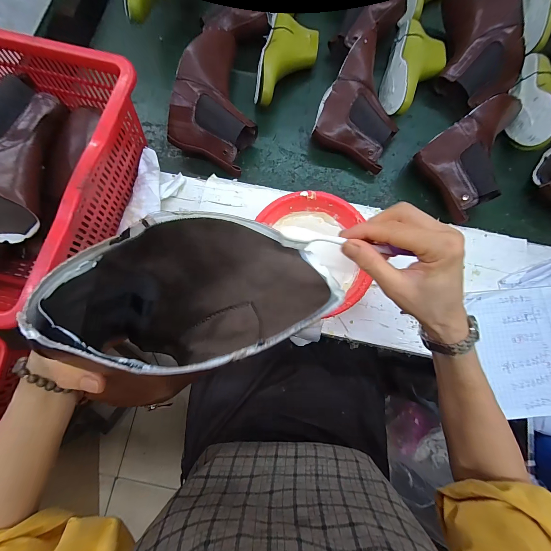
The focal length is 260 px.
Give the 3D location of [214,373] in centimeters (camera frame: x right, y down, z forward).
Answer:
(-11.2, 17.9, 47.5)

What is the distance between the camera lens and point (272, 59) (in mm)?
501

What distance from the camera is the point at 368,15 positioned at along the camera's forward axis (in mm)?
510

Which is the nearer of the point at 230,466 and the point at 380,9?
the point at 230,466

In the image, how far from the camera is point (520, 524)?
227 millimetres

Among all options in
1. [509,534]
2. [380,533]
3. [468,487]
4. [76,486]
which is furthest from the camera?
[76,486]

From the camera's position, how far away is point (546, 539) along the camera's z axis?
215 mm

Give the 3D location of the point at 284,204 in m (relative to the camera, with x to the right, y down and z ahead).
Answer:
(0.015, -0.111, 0.411)

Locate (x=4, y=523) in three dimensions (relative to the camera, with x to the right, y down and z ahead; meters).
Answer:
(-0.271, 0.248, 0.261)

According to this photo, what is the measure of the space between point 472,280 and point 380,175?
262 mm

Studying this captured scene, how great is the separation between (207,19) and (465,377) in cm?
77.2

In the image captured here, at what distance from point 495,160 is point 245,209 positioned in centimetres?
55.1

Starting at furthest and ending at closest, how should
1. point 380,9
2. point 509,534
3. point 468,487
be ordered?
point 380,9 → point 468,487 → point 509,534

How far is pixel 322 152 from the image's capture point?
1.772 feet

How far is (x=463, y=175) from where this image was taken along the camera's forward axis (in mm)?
461

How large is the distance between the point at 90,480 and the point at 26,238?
3.708 ft

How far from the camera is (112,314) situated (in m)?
0.241

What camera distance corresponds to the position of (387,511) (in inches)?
8.65

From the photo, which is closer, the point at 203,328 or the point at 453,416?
the point at 203,328

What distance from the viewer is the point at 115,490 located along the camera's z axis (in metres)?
1.033

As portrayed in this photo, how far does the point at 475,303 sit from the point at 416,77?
432mm

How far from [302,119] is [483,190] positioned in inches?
14.83

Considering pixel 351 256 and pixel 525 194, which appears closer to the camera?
pixel 351 256
